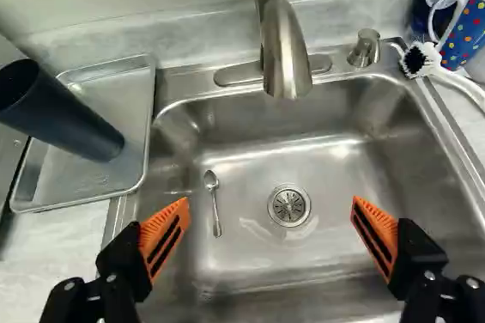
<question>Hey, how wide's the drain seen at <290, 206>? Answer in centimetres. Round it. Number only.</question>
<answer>11</answer>
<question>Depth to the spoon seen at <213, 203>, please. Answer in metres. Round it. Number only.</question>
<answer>0.55</answer>
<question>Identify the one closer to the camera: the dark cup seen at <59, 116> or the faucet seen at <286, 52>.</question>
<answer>faucet</answer>
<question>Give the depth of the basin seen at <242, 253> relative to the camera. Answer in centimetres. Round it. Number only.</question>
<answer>49</answer>
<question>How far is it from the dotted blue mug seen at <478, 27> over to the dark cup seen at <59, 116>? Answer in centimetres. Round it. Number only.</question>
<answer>66</answer>
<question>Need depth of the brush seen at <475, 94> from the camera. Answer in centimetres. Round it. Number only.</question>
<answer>38</answer>
